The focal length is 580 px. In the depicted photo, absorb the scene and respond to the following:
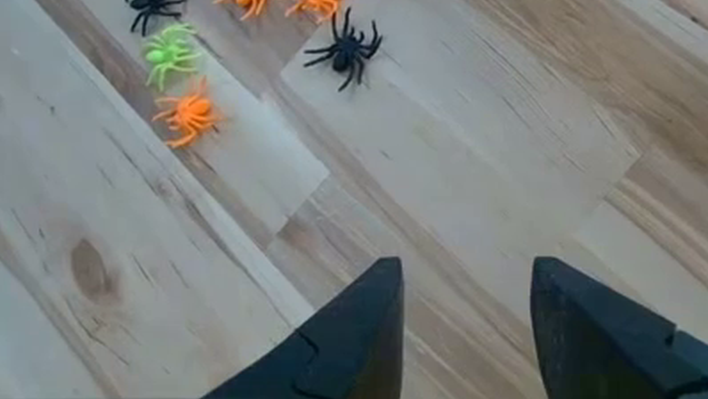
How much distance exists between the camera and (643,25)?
0.203m

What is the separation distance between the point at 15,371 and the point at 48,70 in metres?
0.146

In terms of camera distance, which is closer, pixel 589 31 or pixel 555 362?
pixel 555 362

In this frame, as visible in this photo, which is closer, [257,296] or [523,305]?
[523,305]

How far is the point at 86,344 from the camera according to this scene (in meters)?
0.273

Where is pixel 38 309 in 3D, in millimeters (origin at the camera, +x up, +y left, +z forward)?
(-50, 145, 286)

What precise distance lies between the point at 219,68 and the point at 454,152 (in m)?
0.118

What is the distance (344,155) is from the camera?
24.0 centimetres

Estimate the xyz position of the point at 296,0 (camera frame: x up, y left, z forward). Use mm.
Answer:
(88, 25, 260)

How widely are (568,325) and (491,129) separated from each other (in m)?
0.145

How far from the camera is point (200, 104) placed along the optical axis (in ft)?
0.885

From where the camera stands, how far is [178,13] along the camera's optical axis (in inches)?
11.16

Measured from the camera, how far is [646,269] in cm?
19.0

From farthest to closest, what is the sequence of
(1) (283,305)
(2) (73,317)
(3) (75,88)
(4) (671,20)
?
(3) (75,88), (2) (73,317), (1) (283,305), (4) (671,20)

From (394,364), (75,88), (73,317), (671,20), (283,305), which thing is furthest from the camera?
(75,88)

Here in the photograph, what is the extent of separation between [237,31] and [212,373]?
0.150m

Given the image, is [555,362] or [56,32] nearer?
[555,362]

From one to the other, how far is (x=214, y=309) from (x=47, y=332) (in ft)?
0.289

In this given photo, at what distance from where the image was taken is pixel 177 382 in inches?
9.95

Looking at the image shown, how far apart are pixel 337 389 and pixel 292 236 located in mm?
183

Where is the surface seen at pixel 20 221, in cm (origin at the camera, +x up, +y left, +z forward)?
(-1.1, 16.0, 29.9)

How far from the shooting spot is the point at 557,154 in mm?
208

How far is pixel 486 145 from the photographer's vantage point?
0.218m
